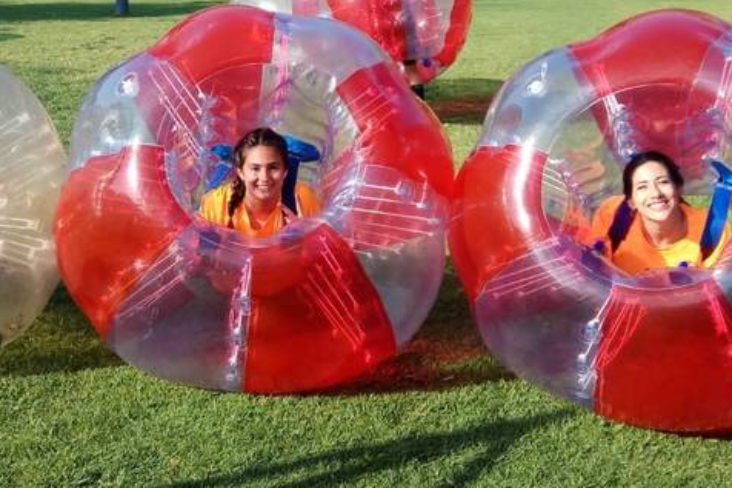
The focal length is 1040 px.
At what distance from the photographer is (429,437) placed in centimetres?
371

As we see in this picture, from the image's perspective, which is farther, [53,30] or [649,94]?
[53,30]

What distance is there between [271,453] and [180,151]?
1.16m

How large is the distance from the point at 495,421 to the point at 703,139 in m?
1.43

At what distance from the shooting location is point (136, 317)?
3.66 m

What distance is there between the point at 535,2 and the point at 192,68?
1609 centimetres

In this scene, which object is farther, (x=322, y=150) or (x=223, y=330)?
(x=322, y=150)

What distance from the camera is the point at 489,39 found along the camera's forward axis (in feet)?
44.7

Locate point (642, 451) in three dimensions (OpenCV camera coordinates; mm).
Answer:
(931, 700, 3697)

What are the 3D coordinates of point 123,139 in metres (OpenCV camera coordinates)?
(-0.88, -0.38, 3.71)

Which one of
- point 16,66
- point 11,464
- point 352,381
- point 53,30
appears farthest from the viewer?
point 53,30

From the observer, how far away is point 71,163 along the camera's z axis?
3.84 meters

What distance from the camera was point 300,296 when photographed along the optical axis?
12.0 ft

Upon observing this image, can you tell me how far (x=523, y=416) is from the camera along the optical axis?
390 centimetres

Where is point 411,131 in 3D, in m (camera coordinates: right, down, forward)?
(0.17, -0.43, 3.98)

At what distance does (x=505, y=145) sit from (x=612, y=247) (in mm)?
631

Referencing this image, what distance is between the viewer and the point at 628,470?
358 centimetres

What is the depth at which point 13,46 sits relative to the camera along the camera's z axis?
11449mm

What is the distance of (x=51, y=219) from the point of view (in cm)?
400

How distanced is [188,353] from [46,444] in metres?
0.57

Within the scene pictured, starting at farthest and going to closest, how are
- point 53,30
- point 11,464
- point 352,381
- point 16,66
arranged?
point 53,30
point 16,66
point 352,381
point 11,464

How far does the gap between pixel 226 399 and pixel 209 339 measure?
1.06 feet

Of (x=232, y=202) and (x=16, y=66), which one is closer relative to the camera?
(x=232, y=202)
